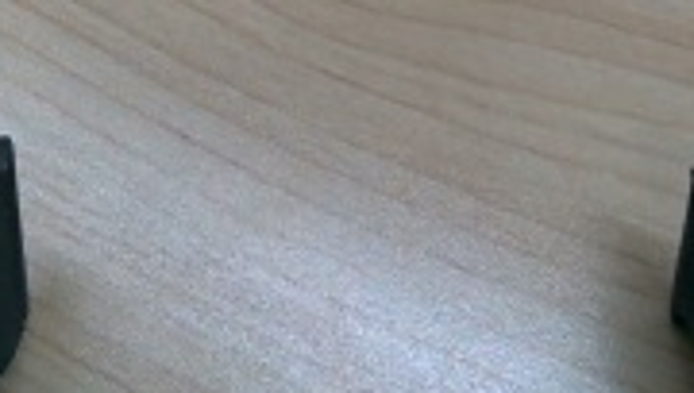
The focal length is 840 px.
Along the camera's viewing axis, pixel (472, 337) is 105 mm out.
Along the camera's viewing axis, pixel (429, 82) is 120 mm out.
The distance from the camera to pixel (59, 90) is 116 mm.
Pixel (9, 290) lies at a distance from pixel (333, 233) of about 41 mm.
